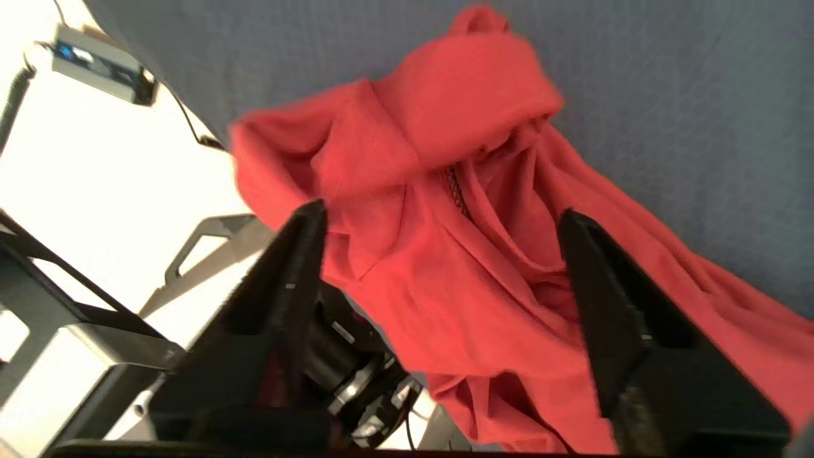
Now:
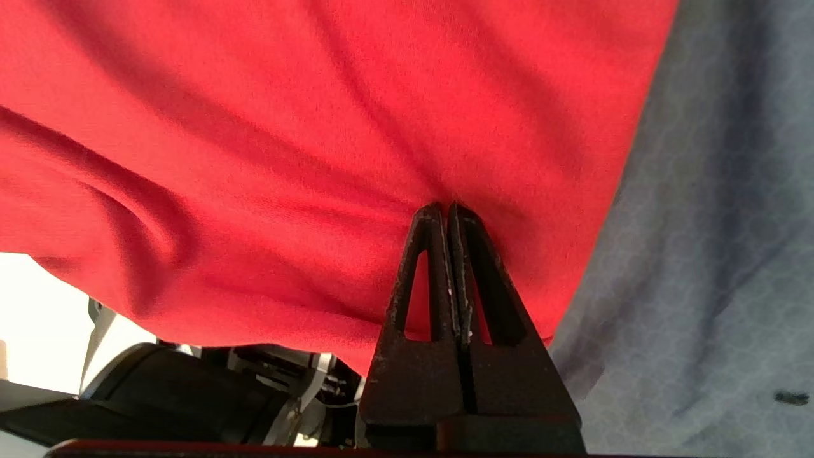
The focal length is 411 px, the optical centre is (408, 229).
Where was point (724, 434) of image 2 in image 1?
out of view
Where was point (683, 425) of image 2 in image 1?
out of view
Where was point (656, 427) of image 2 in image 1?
out of view
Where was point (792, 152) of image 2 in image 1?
out of view
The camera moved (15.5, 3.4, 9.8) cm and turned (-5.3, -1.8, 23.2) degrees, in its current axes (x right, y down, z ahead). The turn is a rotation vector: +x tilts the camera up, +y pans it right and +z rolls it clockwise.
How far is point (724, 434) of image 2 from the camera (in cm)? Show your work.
Match in image 1: out of view, so can't triangulate
Estimated depth: about 14.2 cm
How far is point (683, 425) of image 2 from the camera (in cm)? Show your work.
Match in image 1: out of view, so can't triangulate
Estimated depth: about 14.4 cm
